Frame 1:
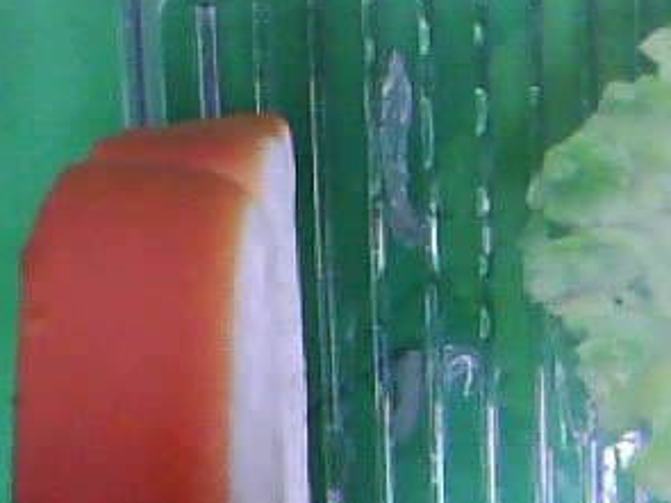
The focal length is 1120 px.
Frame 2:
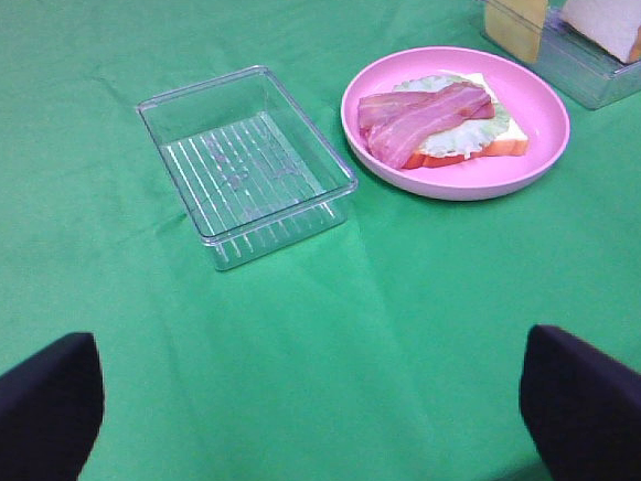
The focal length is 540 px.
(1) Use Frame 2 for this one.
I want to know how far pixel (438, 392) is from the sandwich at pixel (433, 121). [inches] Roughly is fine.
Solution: 10
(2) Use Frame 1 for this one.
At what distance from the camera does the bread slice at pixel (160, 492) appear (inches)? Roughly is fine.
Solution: 3
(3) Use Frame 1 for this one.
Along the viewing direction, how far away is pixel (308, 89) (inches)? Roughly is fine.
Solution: 9
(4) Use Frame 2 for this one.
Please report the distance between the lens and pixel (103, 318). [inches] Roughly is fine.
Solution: 16
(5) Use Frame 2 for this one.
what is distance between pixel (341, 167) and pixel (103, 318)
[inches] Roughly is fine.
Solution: 9
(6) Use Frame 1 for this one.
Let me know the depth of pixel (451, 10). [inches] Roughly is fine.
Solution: 9
